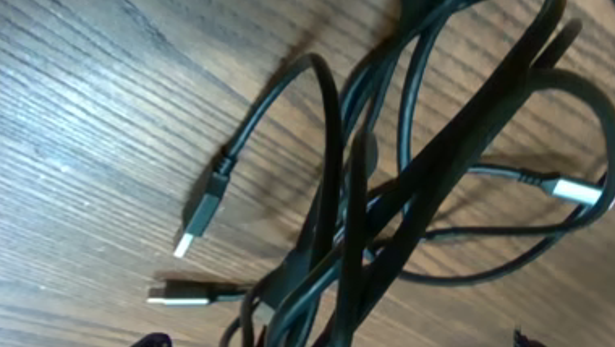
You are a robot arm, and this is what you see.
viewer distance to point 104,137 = 8.2 in
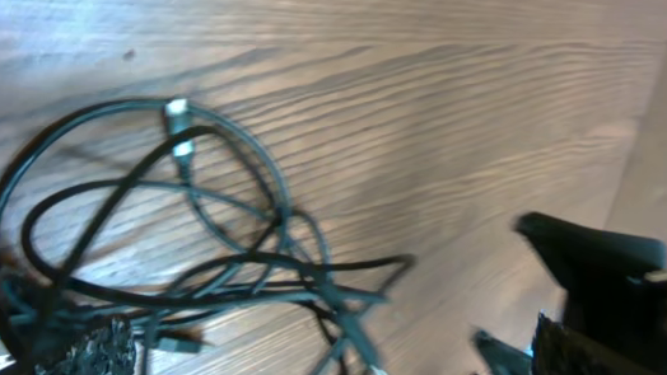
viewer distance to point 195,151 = 8.8 in
